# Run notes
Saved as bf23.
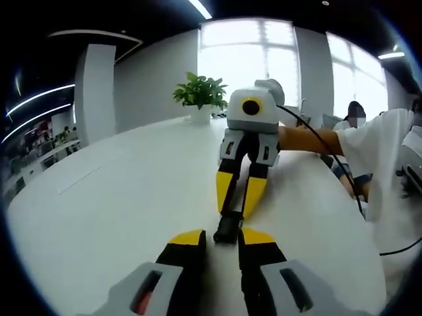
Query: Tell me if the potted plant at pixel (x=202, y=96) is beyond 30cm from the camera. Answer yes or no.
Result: yes
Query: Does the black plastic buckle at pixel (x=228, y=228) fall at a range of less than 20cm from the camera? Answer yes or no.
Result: yes
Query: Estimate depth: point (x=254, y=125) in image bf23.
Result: It's about 18.3cm away.
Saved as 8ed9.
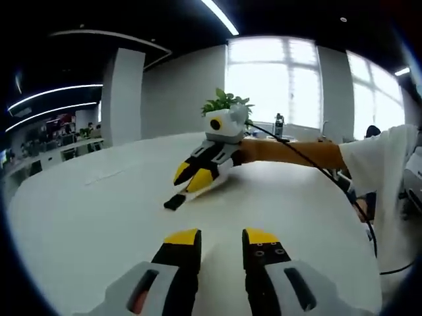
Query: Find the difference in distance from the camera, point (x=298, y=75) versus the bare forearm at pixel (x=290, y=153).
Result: Around 141.9cm, I think.
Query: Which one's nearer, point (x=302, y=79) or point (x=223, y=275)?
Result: The closer one is point (x=223, y=275).
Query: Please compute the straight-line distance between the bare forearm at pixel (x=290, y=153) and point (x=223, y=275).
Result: I get 28.9cm.
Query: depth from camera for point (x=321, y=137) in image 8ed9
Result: It's 179.3cm away.
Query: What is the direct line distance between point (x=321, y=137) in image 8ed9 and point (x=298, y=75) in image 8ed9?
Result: 111.8cm
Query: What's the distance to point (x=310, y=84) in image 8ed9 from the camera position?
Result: Looks like 166.4cm.
